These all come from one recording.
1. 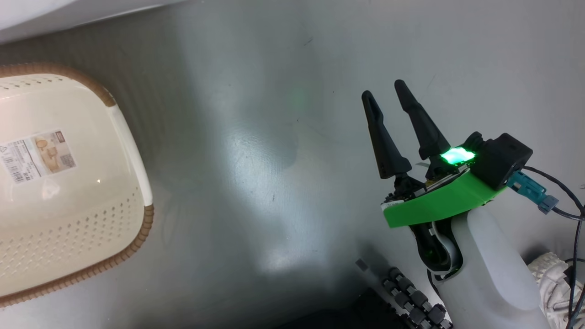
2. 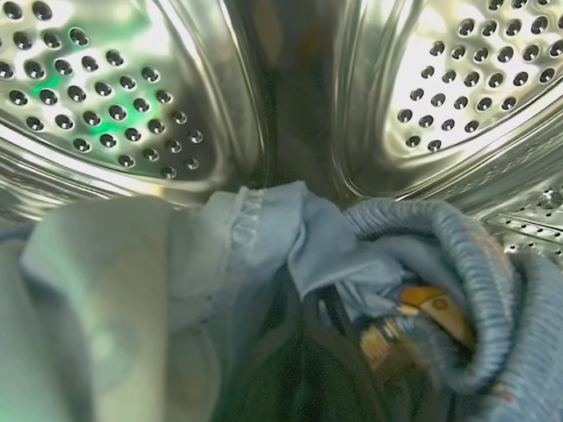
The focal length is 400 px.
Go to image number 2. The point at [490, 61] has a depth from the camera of 23.0 cm.
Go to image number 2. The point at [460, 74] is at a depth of 23.5 cm.
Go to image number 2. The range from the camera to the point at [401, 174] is 27.5 cm.
